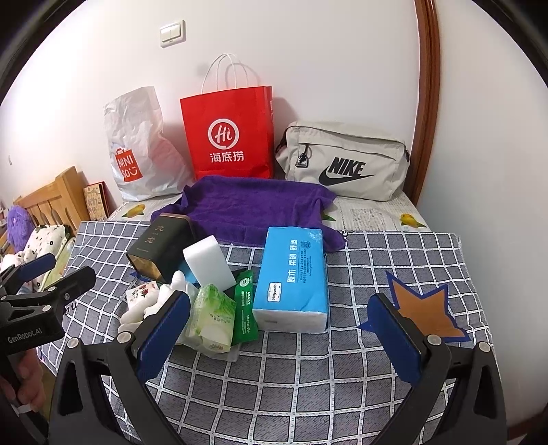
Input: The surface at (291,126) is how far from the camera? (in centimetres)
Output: Around 50.9 centimetres.
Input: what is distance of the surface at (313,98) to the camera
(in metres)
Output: Close to 0.532 metres.
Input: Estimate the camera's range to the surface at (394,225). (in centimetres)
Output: Looks like 42.7 centimetres.
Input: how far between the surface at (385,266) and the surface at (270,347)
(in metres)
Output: It's about 0.238 metres.
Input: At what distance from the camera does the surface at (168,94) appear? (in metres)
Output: Looks like 0.512 metres.
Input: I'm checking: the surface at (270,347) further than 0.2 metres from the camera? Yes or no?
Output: Yes.
